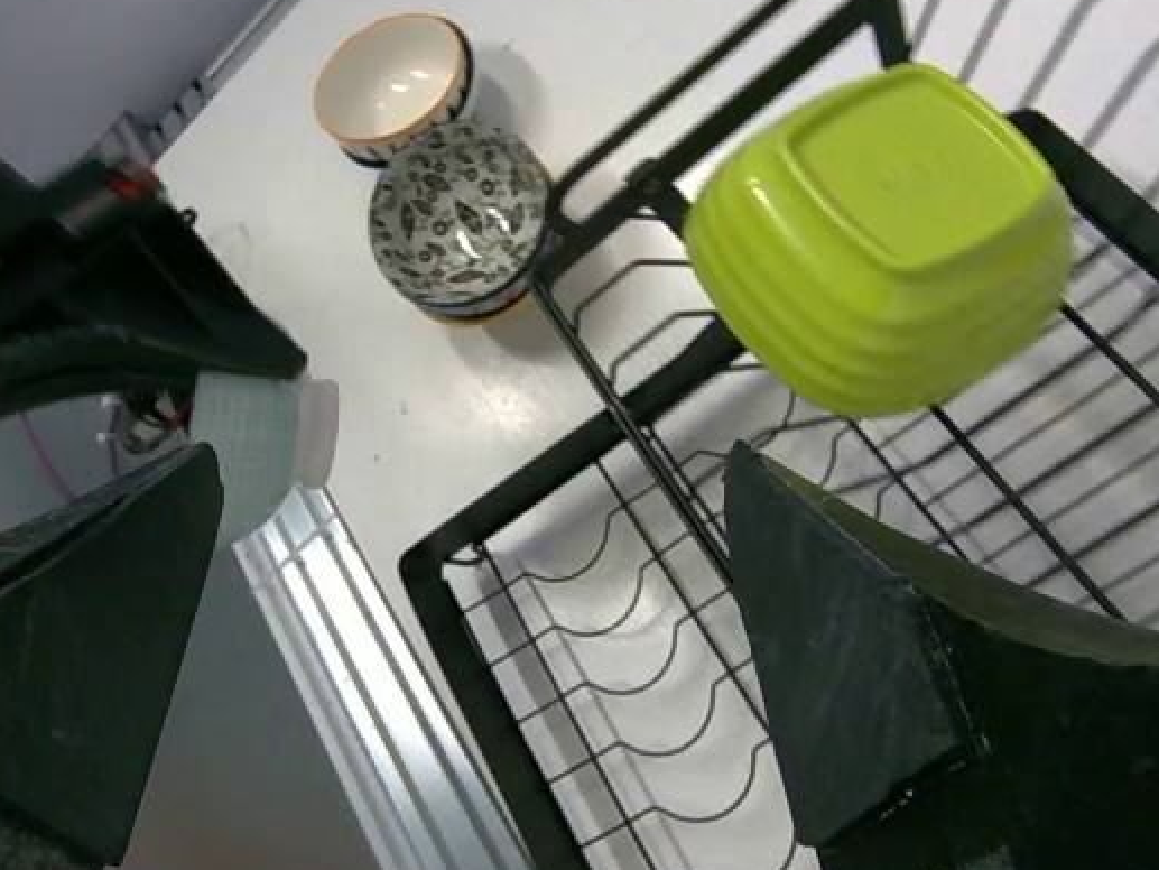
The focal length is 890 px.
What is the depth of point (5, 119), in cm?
81.9
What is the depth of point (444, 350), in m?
0.618
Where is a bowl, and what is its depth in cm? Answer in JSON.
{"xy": [400, 79], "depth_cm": 64.2}
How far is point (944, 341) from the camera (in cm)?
23.6
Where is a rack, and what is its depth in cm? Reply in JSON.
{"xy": [579, 617], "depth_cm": 50.2}
